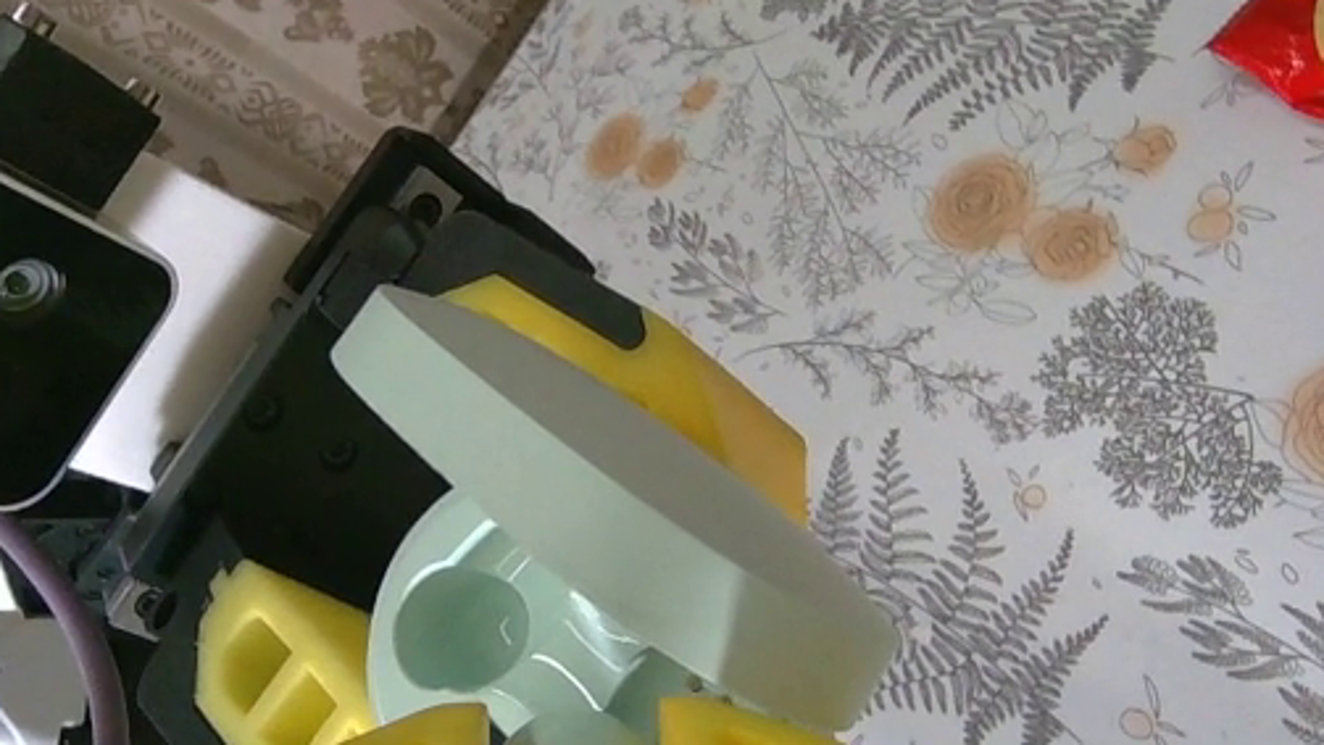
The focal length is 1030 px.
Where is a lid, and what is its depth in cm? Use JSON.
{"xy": [598, 490], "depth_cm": 8.7}
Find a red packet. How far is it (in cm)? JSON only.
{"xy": [1288, 25], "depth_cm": 31.2}
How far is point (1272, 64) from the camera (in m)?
0.31
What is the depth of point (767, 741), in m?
0.08
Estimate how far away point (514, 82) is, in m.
0.65
